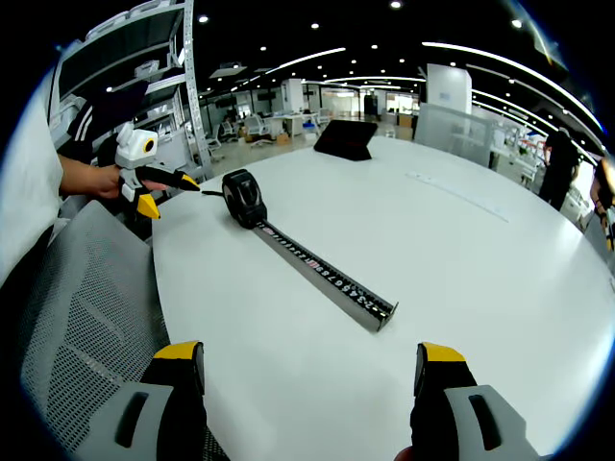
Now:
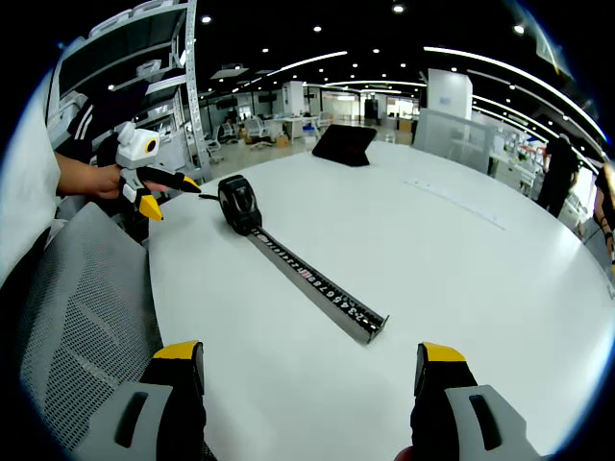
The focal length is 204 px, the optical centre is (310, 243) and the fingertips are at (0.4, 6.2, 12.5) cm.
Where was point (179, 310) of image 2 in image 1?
[185, 305]
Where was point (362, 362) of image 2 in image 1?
[368, 353]
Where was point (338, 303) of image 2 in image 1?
[347, 292]
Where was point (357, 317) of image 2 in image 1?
[367, 305]
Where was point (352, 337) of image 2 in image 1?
[361, 325]
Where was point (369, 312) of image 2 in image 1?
[378, 300]
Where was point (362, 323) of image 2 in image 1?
[372, 310]
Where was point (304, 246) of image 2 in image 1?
[310, 237]
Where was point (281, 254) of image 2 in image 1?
[287, 245]
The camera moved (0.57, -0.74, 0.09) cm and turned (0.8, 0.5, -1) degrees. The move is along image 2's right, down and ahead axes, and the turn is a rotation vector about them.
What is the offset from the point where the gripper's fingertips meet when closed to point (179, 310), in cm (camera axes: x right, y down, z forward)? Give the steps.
Same point in image 1: (185, 305)
Lens distortion: too large to triangulate
Estimated depth ≈ 19.9 cm
Right of the camera ≈ -15.9 cm
Down from the camera ≈ 8.1 cm
Offset = (right, down, depth) - fingertips = (-15.9, 8.1, 19.9) - (0.4, 6.2, 12.5) = (-16.3, 1.9, 7.4) cm
Between the fingers? no
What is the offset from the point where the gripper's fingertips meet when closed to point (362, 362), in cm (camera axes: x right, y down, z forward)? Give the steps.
Same point in image 1: (368, 353)
Lens distortion: too large to triangulate
Estimated depth ≈ 14.9 cm
Right of the camera ≈ 4.4 cm
Down from the camera ≈ 10.2 cm
Offset = (right, down, depth) - fingertips = (4.4, 10.2, 14.9) - (0.4, 6.2, 12.5) = (4.0, 4.0, 2.4) cm
Between the fingers? no
